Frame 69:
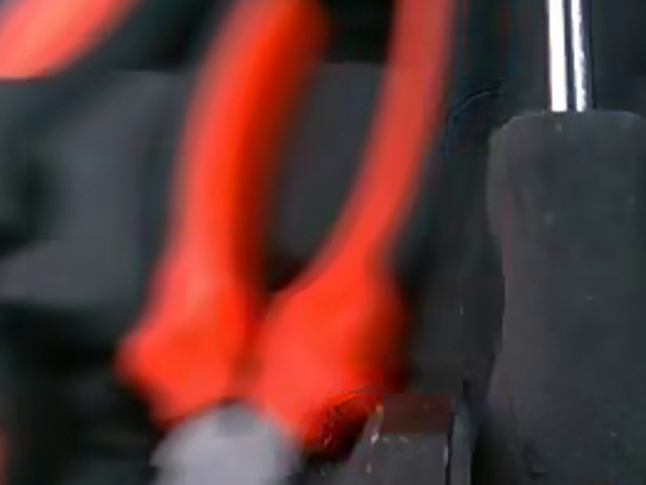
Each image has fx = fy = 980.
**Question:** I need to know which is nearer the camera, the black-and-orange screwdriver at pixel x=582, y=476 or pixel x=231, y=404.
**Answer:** That's the black-and-orange screwdriver at pixel x=582, y=476.

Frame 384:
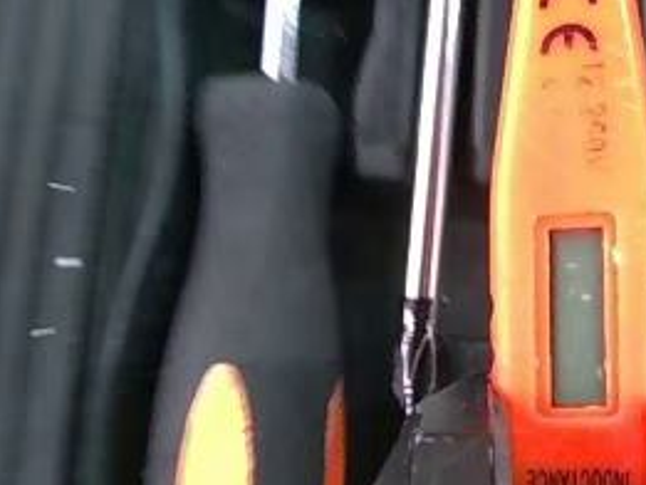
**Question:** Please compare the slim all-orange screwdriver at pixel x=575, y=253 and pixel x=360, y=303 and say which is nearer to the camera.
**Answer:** The slim all-orange screwdriver at pixel x=575, y=253, by the look of it.

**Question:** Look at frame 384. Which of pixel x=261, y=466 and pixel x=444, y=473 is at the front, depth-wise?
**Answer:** Pretty sure it's pixel x=444, y=473.

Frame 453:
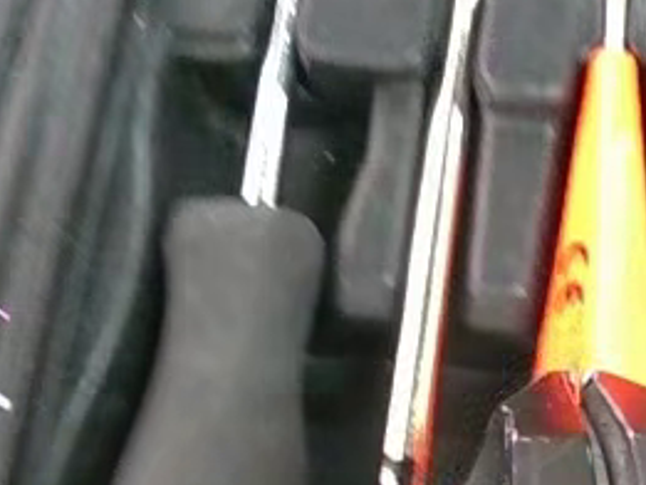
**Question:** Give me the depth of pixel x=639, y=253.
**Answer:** The depth is 11.6 cm.

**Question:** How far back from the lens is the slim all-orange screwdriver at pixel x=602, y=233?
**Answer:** Close to 11.3 cm.

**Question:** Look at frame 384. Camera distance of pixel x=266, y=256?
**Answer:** 12.5 cm, roughly.

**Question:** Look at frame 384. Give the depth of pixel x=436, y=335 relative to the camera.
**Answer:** Maybe 12.6 cm.

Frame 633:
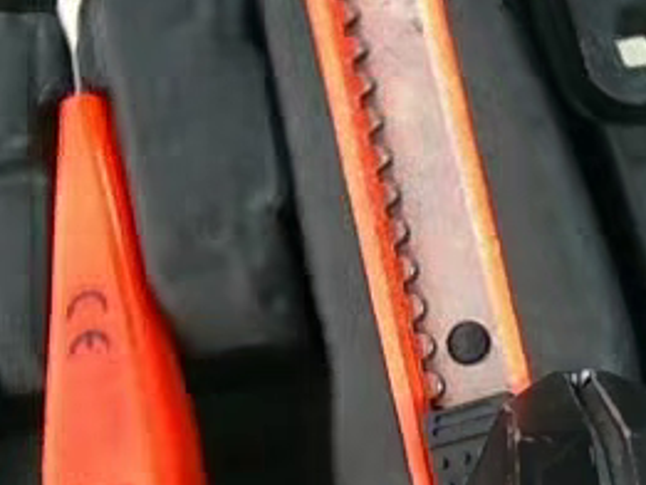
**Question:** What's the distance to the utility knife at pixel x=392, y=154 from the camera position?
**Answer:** About 11.8 cm from the camera.

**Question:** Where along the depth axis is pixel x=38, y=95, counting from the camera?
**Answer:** The camera is 13.1 cm from pixel x=38, y=95.

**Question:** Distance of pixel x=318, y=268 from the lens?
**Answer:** Roughly 11.6 cm from the viewpoint.

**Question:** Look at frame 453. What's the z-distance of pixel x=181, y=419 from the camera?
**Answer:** Its depth is about 10.8 cm.

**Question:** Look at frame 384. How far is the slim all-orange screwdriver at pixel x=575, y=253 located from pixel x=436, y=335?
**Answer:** Straight line: 4.0 cm.

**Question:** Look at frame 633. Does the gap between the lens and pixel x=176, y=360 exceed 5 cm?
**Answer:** yep

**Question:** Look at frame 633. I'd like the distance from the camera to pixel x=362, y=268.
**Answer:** Around 11.4 cm.

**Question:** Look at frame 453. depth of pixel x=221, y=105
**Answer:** Roughly 13.2 cm.

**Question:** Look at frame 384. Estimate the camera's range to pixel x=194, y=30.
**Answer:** Its depth is about 13.9 cm.

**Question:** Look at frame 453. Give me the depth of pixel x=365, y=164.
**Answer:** Its depth is about 12.5 cm.

